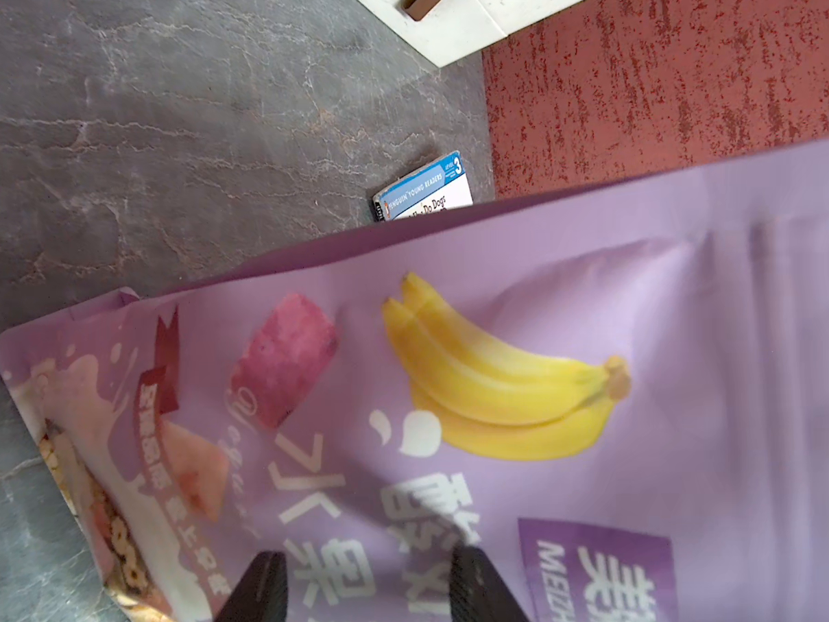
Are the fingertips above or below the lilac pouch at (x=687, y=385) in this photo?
below
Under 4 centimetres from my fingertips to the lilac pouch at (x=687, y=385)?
no
